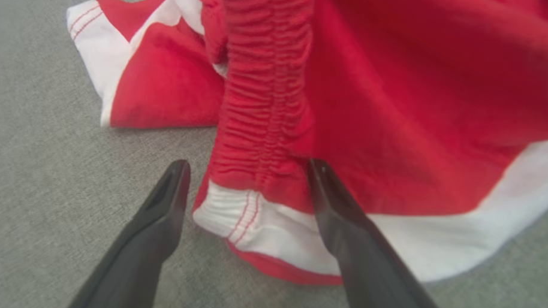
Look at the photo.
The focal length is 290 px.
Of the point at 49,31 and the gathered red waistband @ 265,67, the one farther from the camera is the point at 49,31.
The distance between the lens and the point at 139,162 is 13cm.
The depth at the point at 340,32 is 10cm.
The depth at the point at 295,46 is 8cm.
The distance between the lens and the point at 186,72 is 13cm.
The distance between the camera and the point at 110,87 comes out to 14cm.
